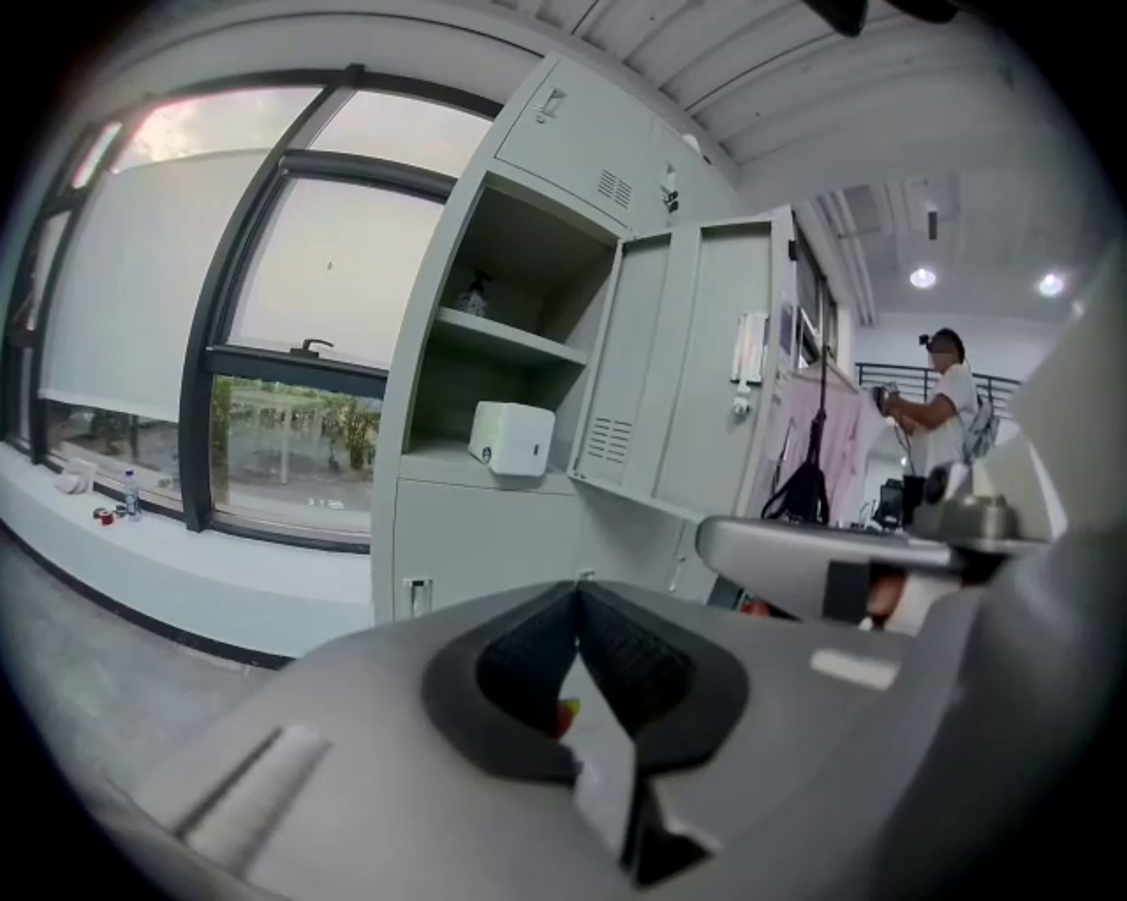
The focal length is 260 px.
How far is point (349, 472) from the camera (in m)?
0.94
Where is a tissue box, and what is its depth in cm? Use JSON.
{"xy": [513, 439], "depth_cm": 33.2}
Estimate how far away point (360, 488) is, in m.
0.97
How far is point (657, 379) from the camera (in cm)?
32.8
